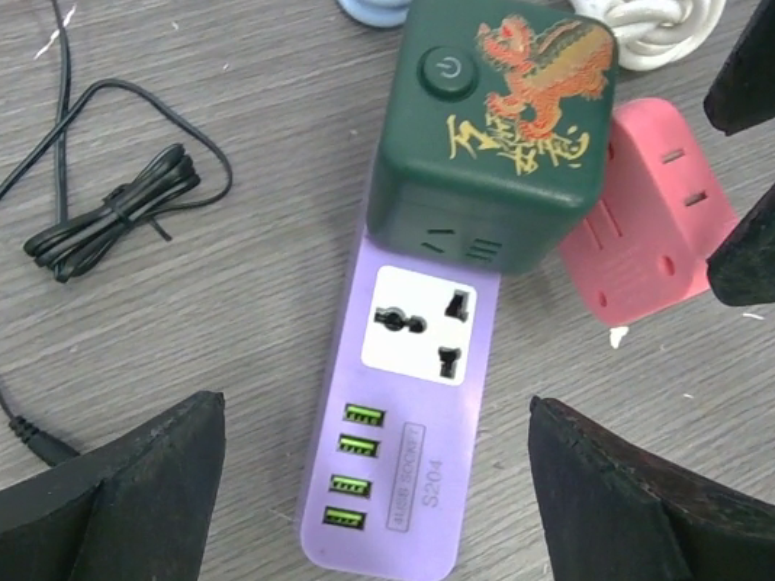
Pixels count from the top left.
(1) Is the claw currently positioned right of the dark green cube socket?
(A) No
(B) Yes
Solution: (A)
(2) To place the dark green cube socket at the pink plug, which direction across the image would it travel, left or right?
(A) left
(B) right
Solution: (B)
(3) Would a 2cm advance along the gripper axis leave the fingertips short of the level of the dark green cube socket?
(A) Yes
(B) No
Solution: (A)
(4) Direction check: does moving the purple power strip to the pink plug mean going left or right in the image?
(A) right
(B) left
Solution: (A)
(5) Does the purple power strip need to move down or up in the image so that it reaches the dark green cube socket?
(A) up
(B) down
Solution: (A)
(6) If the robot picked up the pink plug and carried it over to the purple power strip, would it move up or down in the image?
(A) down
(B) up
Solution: (A)
